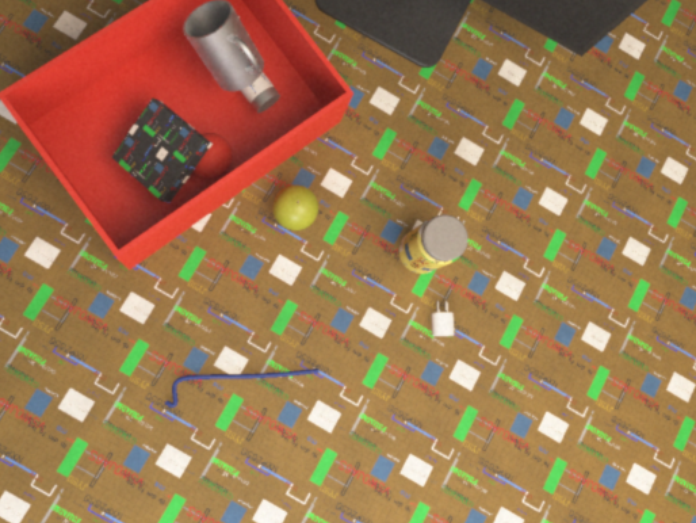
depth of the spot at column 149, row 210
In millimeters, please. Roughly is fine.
1016
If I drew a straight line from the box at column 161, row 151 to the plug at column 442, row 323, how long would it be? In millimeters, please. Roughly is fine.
464
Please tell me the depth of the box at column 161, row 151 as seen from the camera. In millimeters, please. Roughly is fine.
961
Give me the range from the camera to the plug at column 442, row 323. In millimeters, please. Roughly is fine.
1047
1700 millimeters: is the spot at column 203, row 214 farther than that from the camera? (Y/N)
N
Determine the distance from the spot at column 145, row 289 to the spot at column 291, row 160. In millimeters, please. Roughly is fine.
283
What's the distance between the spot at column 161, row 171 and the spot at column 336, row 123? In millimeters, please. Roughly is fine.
276
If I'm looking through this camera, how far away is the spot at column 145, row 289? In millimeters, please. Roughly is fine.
1003
